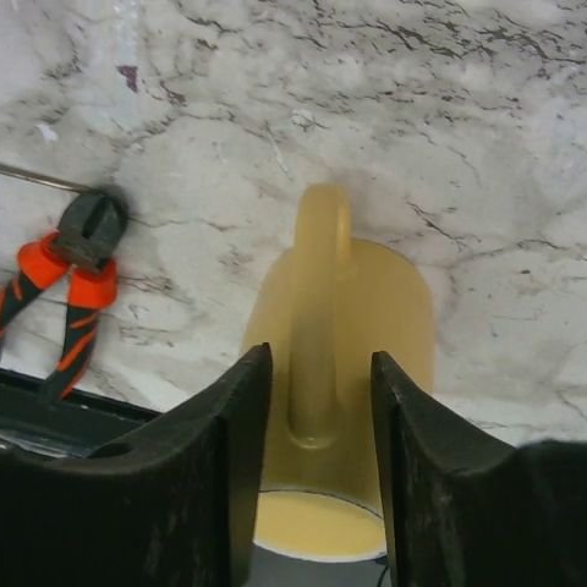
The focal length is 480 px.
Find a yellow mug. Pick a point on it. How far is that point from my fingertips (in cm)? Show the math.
Where the fingertips would meet: pixel (321, 359), depth ~ 14.9 cm
Yellow mug: pixel (343, 299), depth ~ 16.6 cm
Forward = object depth - fingertip depth = 16.6 - 14.9 = 1.7 cm
Right of the fingertips ~ 0.7 cm
Down from the fingertips ~ -1.9 cm
Straight-line distance = sqrt(forward**2 + right**2 + down**2) = sqrt(1.7**2 + 0.7**2 + (-1.9)**2) = 2.6 cm
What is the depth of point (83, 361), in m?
0.251
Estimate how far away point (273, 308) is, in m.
0.171
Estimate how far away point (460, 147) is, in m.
0.169
